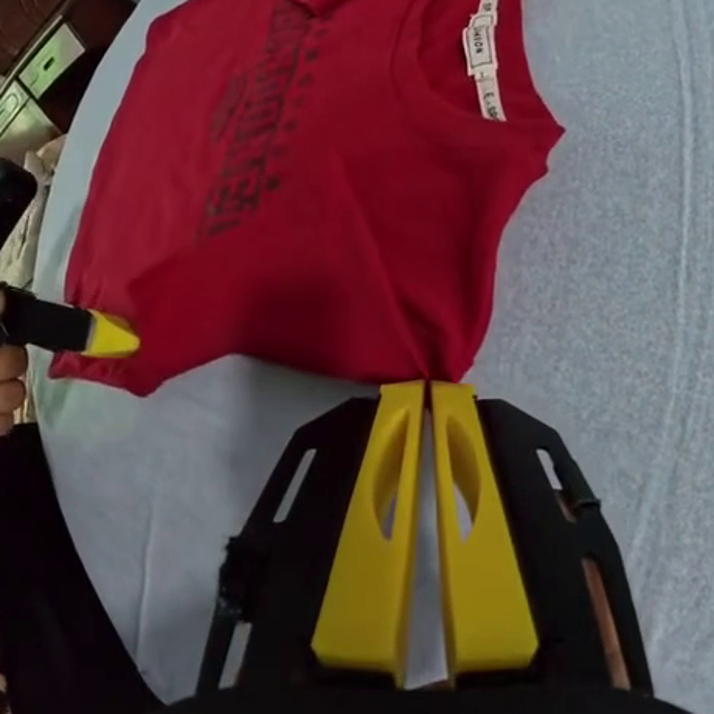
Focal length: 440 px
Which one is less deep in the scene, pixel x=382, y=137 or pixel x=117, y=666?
pixel x=382, y=137
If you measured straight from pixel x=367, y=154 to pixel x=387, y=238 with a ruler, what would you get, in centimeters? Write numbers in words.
five centimetres
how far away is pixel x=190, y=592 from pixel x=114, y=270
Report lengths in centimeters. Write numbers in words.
twenty-four centimetres
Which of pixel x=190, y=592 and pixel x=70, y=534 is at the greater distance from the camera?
pixel x=70, y=534
